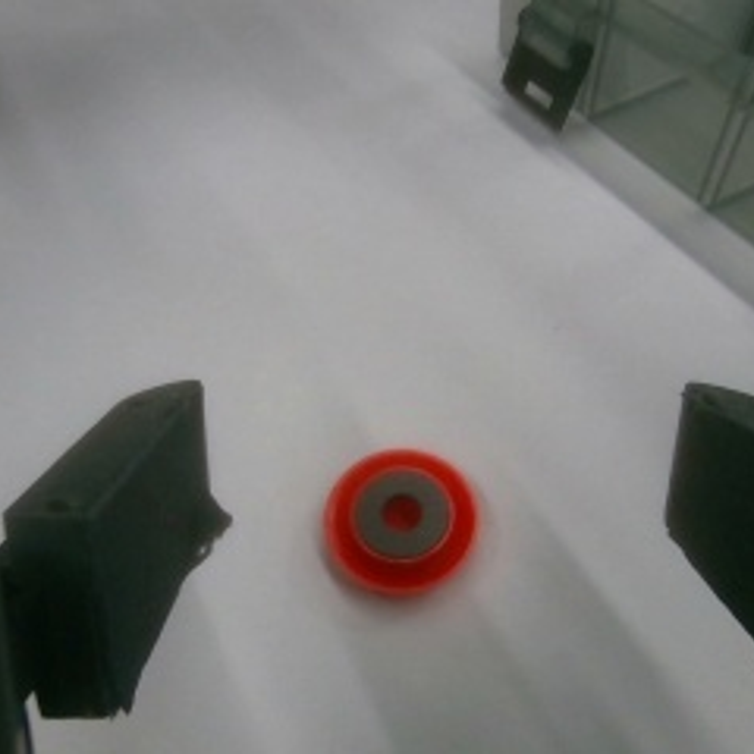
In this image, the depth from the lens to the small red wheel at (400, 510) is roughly 13.0 centimetres.
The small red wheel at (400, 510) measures 2.8 centimetres across.
